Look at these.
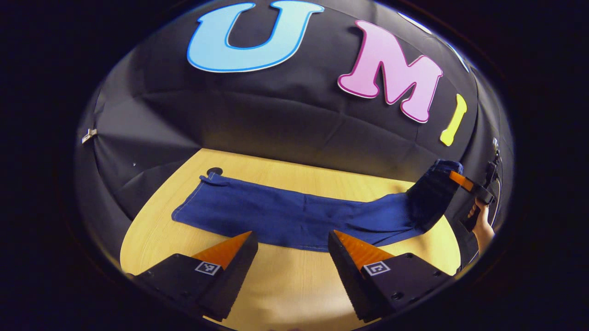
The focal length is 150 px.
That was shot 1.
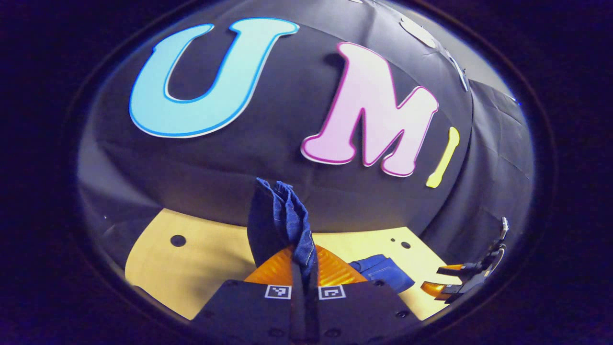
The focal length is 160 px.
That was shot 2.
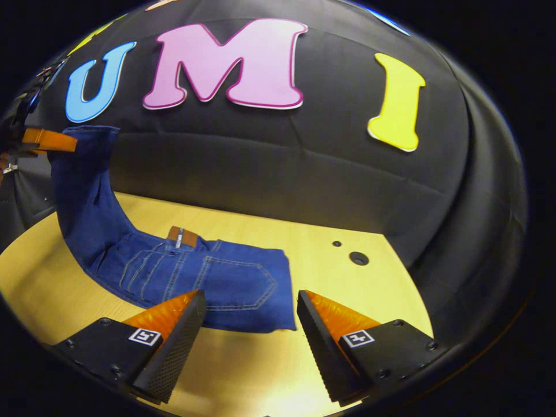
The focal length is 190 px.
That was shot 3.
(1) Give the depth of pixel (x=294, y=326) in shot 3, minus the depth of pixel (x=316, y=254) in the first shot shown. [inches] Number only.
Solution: -2.3
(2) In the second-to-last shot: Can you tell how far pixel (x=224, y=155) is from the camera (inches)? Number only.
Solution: 10.5
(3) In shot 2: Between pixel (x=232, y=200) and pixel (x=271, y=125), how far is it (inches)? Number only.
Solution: 9.2
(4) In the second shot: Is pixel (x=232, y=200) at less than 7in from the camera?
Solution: No
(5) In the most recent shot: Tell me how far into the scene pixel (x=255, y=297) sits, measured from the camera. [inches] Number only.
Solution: 9.5
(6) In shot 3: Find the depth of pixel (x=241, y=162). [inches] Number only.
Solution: 16.2
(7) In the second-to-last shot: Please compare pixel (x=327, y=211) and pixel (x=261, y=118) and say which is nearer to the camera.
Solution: pixel (x=261, y=118)
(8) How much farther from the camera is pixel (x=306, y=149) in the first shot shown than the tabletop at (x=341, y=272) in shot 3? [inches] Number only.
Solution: 4.0
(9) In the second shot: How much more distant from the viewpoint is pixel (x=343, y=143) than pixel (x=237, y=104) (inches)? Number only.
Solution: 3.1
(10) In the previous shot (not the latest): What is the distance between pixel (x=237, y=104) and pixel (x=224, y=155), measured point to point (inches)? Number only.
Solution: 4.5
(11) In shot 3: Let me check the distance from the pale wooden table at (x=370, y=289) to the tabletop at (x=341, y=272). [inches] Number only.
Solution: 3.1
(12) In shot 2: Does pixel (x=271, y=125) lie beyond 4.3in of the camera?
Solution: Yes
